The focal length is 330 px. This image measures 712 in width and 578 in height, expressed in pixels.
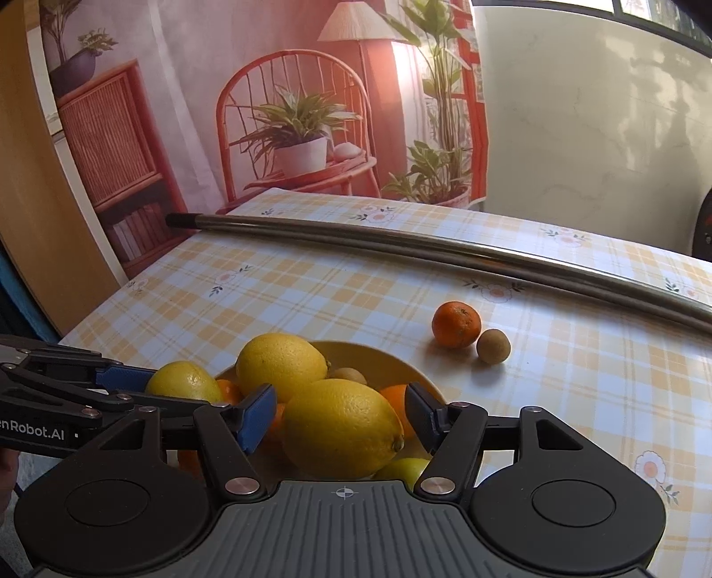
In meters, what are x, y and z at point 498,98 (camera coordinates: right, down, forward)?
(0.580, -0.795, 0.954)

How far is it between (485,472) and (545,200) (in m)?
1.324

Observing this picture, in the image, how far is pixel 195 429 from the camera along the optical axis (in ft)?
0.274

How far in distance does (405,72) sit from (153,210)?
75.5 cm

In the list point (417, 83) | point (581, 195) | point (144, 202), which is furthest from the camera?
point (581, 195)

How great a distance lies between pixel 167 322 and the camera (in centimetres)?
35.3

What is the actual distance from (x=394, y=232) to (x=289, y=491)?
0.334m

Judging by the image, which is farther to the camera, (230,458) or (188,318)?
(188,318)

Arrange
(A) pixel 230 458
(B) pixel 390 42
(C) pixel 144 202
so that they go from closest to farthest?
(A) pixel 230 458 → (C) pixel 144 202 → (B) pixel 390 42

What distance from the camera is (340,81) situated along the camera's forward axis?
69.1 centimetres

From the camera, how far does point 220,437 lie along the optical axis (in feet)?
0.250

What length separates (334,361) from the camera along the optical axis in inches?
9.54

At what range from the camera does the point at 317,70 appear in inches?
25.65

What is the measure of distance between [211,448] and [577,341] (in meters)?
0.278

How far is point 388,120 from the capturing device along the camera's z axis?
0.812 metres

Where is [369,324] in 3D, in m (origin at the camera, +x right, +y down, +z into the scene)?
(0.023, 0.012, 0.295)

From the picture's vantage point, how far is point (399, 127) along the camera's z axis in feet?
2.751

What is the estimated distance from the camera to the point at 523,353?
23.5cm

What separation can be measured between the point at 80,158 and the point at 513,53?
54.08 inches

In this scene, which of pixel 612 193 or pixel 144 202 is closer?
pixel 144 202

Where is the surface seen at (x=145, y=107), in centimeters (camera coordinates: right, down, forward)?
(-41.7, -43.3, 51.3)

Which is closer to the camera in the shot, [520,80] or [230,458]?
[230,458]

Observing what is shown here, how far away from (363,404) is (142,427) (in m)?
0.083
